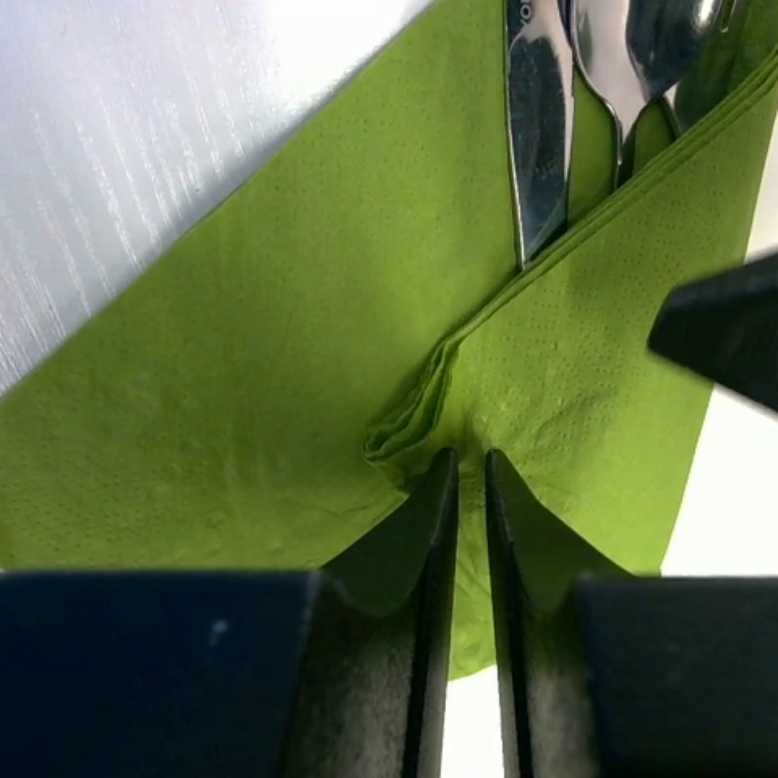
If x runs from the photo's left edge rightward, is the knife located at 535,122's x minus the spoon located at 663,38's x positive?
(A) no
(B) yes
A
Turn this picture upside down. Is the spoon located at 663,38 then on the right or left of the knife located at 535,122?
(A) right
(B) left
B
